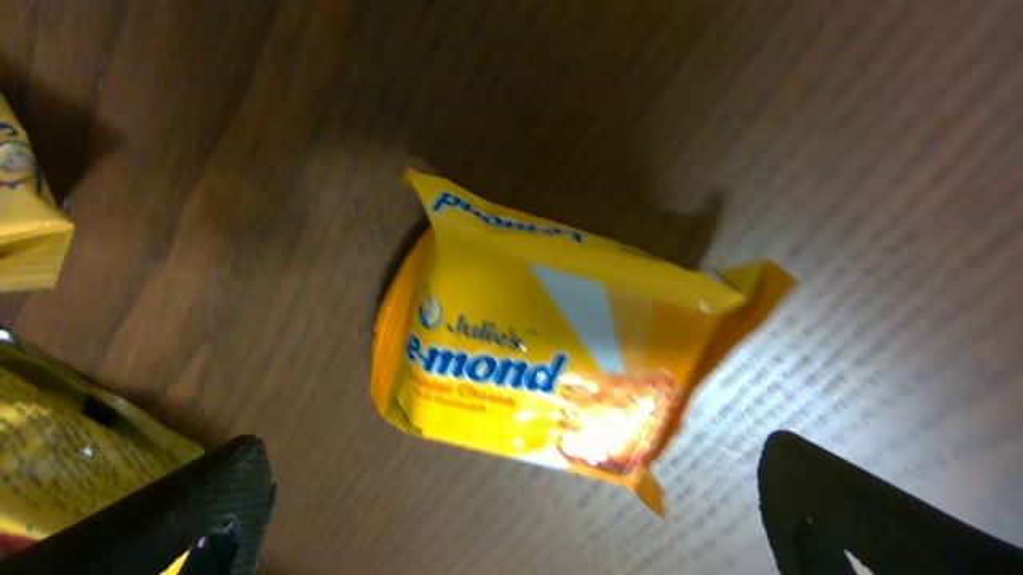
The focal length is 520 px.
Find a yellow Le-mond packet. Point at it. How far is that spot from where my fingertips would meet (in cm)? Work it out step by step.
Where the fingertips would meet: at (505, 475), depth: about 9.5 cm
Yellow Le-mond packet: at (552, 337), depth: about 9.8 cm
Forward = object depth - fingertip depth = 9.8 - 9.5 = 0.3 cm
Right of the fingertips: about 0.9 cm
Down from the fingertips: about -2.5 cm
Straight-line distance = sqrt(forward^2 + right^2 + down^2) = sqrt(0.3^2 + 0.9^2 + (-2.5)^2) = 2.7 cm
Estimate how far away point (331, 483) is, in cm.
15.2
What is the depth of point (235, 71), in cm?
11.2
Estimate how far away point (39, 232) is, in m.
0.106
